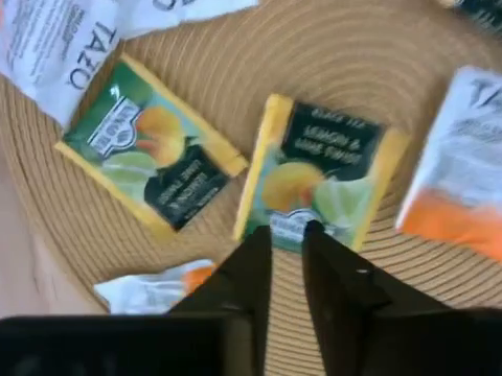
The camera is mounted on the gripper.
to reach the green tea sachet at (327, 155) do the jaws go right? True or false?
True
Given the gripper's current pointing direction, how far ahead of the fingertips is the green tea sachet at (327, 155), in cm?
6.1 cm
